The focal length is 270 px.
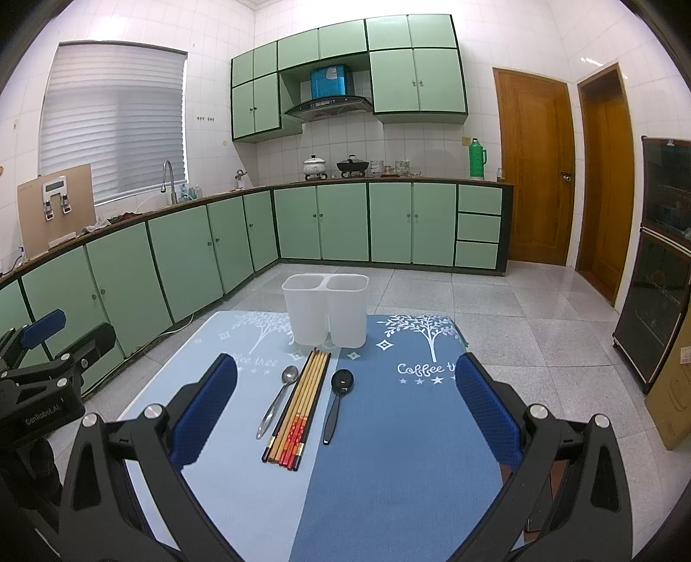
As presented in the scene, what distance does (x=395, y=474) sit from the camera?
0.248m

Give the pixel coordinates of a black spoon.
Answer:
[338, 402]

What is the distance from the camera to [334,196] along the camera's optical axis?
2215 mm

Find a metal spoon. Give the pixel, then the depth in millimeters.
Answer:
(277, 402), 367 millimeters

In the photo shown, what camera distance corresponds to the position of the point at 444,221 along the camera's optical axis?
199.6 cm

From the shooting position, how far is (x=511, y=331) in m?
1.292

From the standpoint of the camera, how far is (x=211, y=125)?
6.768 ft

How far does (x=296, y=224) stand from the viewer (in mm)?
2436

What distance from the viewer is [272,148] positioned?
2.738 m

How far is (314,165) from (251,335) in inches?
86.45

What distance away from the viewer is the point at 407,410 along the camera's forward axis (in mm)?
342

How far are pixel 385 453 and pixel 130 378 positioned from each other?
1.485 meters

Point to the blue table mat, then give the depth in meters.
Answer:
(402,454), 0.273 meters

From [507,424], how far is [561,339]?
5.361 ft

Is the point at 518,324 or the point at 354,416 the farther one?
the point at 518,324

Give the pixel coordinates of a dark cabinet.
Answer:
(661, 260)

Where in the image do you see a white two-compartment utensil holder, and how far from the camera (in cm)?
(326, 310), 47.1 cm

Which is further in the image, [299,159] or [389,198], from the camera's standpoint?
[299,159]

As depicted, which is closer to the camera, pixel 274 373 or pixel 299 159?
pixel 274 373

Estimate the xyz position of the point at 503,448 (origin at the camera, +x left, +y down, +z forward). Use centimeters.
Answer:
(-5.2, 5.5, 6.4)

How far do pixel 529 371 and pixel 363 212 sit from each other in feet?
5.677

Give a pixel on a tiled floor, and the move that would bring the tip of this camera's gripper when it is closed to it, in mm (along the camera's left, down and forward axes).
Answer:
(518, 320), offset (-1069, 199, 1250)

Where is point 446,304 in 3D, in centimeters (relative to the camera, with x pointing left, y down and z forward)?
(-65.8, 14.5, 165.3)
